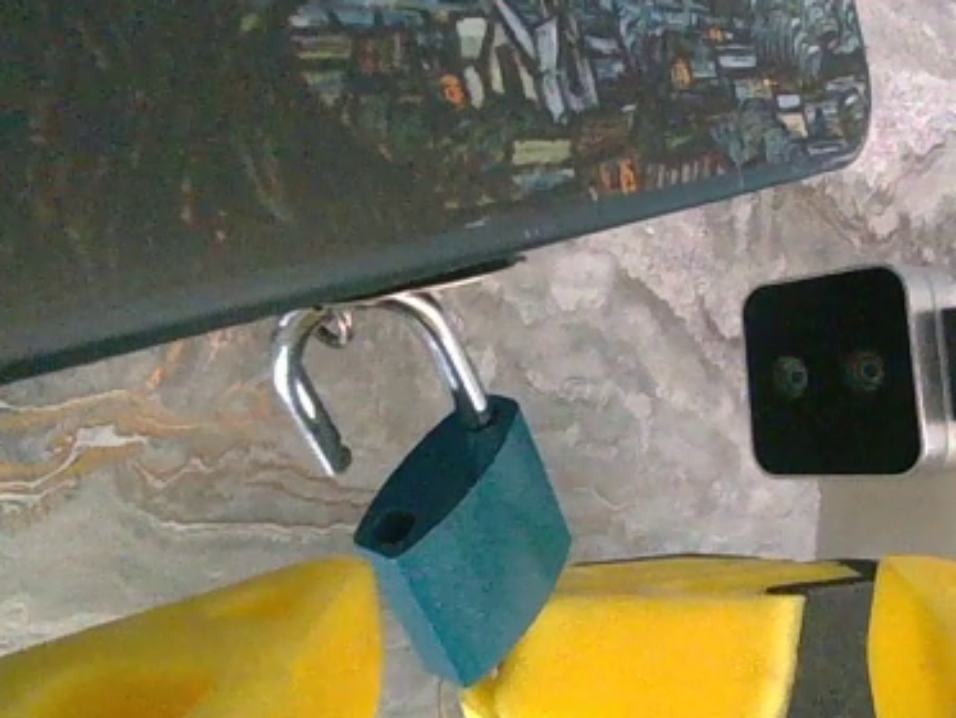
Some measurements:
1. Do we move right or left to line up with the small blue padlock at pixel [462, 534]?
left
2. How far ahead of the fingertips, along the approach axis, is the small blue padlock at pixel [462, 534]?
1.8 cm
